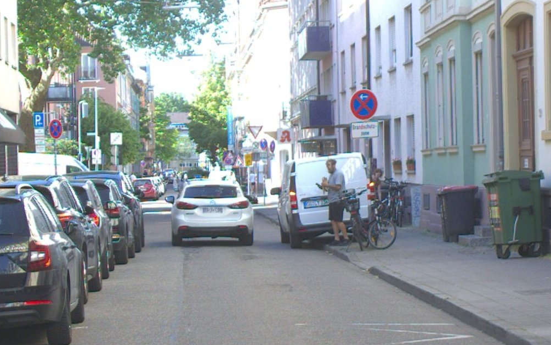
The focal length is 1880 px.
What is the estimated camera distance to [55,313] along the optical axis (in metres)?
16.2

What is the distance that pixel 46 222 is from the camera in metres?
16.4

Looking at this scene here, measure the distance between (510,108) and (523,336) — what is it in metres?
18.5

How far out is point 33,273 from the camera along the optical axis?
16.2 m

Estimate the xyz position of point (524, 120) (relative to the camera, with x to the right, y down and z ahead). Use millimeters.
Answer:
(4370, -915, 33068)

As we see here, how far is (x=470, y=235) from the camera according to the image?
35.8 m

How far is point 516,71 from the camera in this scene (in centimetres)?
3334

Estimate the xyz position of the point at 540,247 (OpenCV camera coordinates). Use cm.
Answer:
(413, 115, 2935)

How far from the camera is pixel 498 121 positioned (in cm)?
3704

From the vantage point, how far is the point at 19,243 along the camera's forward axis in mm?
16221

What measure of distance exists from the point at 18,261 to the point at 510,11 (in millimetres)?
19581

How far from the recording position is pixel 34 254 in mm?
16097

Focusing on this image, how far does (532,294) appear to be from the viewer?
22.0m

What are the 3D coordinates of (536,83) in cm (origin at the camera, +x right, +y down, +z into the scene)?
(455, -155, 3299)

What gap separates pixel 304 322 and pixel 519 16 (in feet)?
47.5

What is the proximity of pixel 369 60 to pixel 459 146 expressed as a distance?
23.2 m
